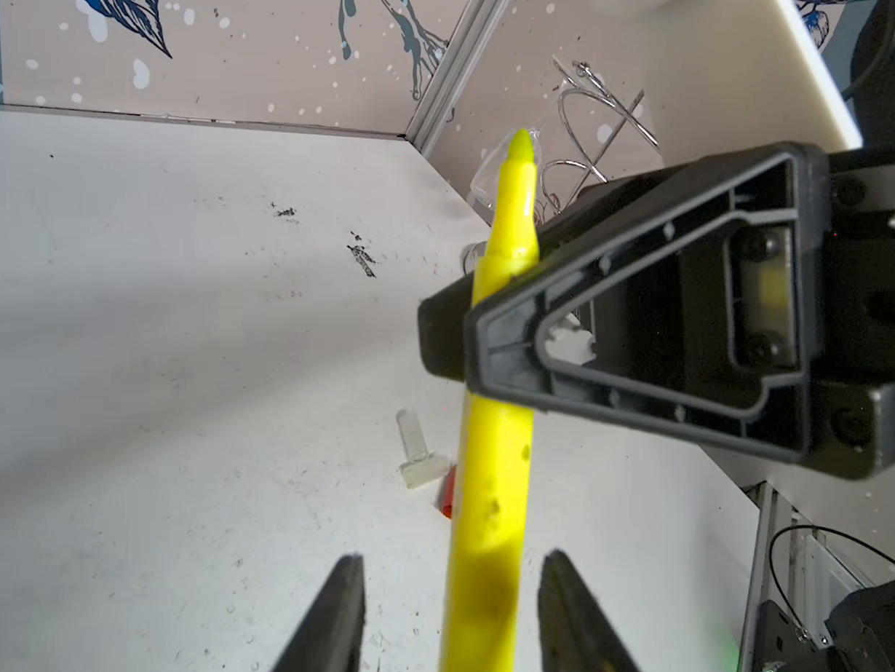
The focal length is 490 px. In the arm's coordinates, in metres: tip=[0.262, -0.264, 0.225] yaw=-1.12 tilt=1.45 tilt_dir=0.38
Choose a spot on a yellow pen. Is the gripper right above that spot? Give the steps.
Yellow pen: pixel (493, 459)
Where the gripper would land: (450, 570)
Gap right in the picture ~ -0.001 m
Gap up in the picture ~ 0.010 m
Picture right, in the arm's axes = (cos(yaw), sin(yaw)) = (cos(-1.12), sin(-1.12)) = (0.436, -0.900)
Picture up, in the arm's axes = (-sin(yaw), cos(yaw)) = (0.900, 0.436)
Move = gap right * picture right + gap up * picture up = -0.001 * (0.436, -0.900) + 0.010 * (0.900, 0.436) = (0.009, 0.005) m
New position = tip + move = (0.262, -0.264) + (0.009, 0.005) = (0.271, -0.259) m
Length of the move = sqrt(0.009**2 + 0.005**2) = 0.010 m
Lined up (within 0.02 m)? 0.010 < 0.02, so yes
